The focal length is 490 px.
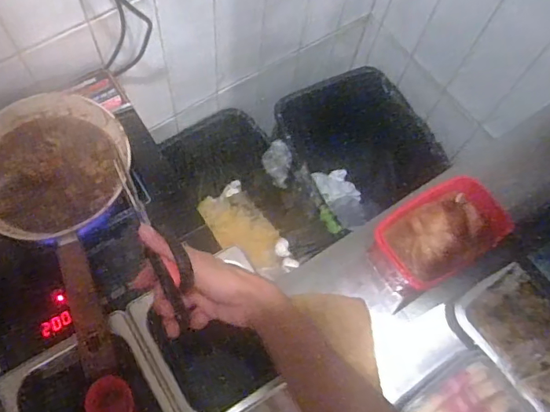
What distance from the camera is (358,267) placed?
70.7cm

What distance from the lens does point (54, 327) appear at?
565 millimetres

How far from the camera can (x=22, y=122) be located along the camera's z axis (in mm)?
642

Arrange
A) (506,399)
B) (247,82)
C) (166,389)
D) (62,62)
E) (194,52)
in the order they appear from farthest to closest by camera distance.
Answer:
(247,82) → (194,52) → (62,62) → (506,399) → (166,389)

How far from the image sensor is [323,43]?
1.115 meters

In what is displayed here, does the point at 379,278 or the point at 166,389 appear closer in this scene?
the point at 166,389

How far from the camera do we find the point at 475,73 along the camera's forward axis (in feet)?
3.222

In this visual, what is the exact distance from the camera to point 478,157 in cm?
104.3

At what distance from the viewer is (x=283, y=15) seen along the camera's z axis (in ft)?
3.111

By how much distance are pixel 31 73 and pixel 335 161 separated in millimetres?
824

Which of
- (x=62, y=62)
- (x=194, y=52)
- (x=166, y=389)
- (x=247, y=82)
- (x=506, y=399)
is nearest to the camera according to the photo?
(x=166, y=389)

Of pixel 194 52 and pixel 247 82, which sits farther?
pixel 247 82

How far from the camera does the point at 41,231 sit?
23.28 inches

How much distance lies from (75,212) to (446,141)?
2.777 ft

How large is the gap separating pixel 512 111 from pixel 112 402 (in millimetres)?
863

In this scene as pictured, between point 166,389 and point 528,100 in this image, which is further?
point 528,100

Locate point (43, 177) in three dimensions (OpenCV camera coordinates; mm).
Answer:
(-304, -37, 623)

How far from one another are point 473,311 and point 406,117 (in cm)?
57.1

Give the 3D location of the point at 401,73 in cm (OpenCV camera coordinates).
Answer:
(28.0, -29.7, 114.7)

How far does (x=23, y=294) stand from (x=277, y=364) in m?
0.323

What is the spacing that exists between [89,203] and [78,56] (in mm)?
233

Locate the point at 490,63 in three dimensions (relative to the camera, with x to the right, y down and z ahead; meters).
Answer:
(0.388, -0.258, 0.949)

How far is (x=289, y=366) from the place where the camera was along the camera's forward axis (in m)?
0.476
